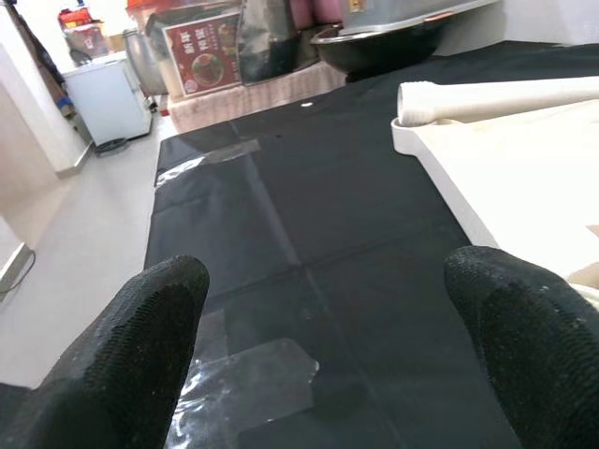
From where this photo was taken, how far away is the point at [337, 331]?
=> 27 centimetres
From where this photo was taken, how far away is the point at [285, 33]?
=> 107 centimetres
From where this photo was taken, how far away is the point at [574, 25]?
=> 72 centimetres
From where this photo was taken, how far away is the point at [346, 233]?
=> 37 centimetres
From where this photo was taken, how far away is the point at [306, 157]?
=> 55 centimetres
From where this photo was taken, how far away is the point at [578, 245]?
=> 24 centimetres
